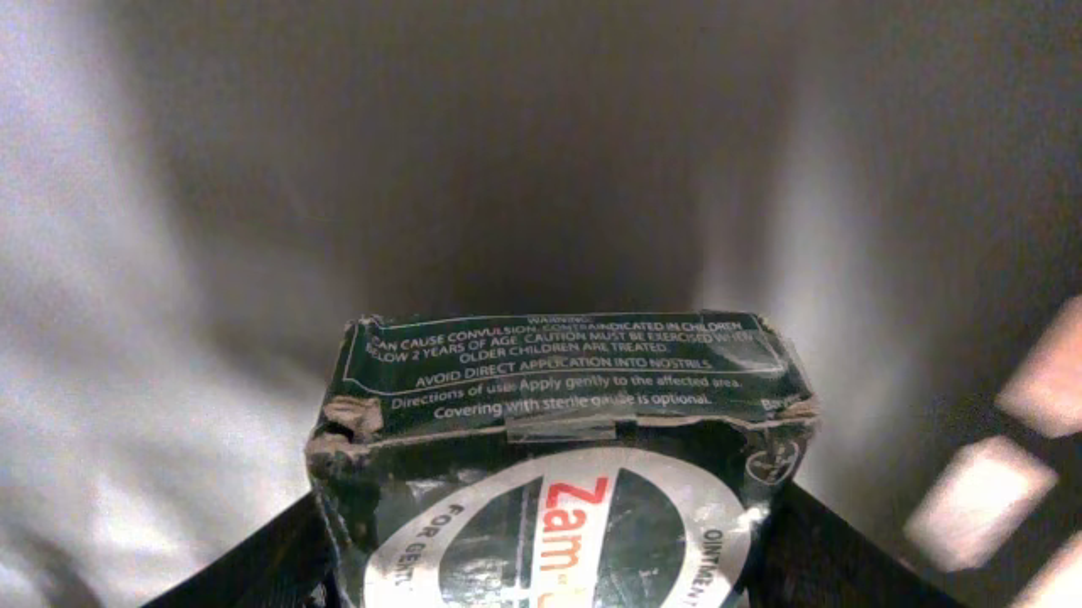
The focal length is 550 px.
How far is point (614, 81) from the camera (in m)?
0.092
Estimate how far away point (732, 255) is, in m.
0.109
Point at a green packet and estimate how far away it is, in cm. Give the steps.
Location: (553, 455)
Endpoints: (308, 462), (802, 457)
Size in the image = sqrt((802 - 308)**2 + (462 - 457)**2) = 494 px
True size ~ 5.8 cm
Depth = focal length * true size / size in the image = 550 * 5.8 / 494 = 6.5 cm
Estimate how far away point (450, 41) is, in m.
0.086
